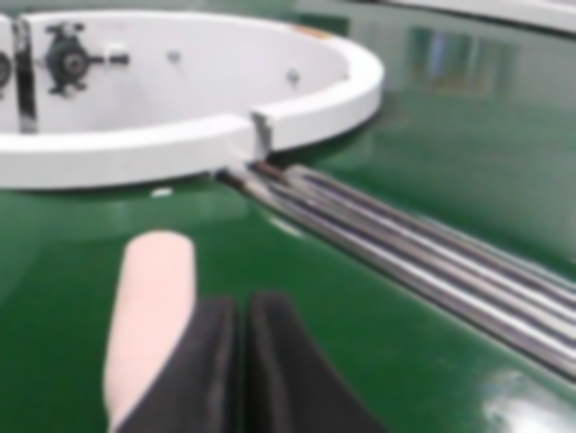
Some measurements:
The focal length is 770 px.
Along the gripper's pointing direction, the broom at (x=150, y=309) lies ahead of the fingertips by 0.209 meters.
